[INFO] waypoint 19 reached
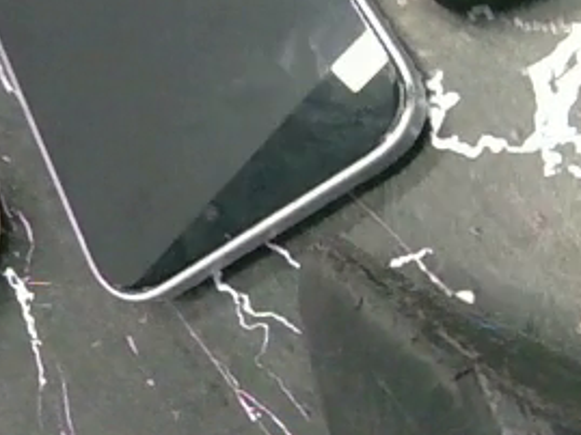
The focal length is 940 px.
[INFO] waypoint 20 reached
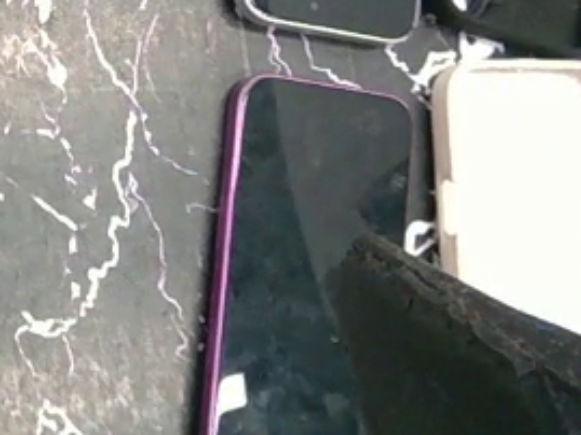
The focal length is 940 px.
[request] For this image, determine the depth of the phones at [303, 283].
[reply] 33.1 cm
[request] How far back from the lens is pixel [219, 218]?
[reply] 31.7 cm
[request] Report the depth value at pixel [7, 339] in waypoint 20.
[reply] 28.4 cm
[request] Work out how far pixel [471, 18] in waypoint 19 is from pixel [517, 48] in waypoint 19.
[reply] 0.9 cm
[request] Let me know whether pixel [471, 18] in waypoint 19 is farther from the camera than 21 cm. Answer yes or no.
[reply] No
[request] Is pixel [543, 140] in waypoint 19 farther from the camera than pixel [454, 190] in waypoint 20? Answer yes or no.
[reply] No
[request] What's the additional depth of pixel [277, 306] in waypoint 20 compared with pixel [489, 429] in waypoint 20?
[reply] 21.9 cm
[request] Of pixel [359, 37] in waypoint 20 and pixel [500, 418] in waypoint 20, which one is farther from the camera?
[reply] Pixel [359, 37] in waypoint 20
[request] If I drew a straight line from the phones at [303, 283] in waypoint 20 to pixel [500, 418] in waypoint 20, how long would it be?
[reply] 22.8 cm
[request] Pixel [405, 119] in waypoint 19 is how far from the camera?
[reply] 16.0 cm
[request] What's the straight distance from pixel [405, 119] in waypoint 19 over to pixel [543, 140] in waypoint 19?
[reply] 2.1 cm
